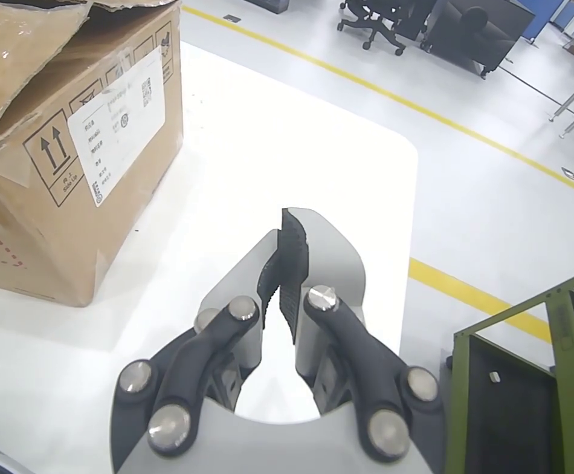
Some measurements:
[request] Is the camera more than 0.5 m away from the white label @ (118, 123)?
[reply] no
[request] I'd like the distance from the camera to the dark green metal bin @ (515, 406). Use a full sentence.
[reply] The estimated depth of the dark green metal bin @ (515, 406) from the camera is 0.833 m.
[request] Compute the depth of the spot at pixel (152, 384) in camera coordinates. Use a full sentence.
[reply] The image puts the spot at pixel (152, 384) at a depth of 0.069 m.
[request] what depth is the spot at pixel (145, 457) at
Use a full sentence.
[reply] In camera coordinates, the spot at pixel (145, 457) has a depth of 0.056 m.
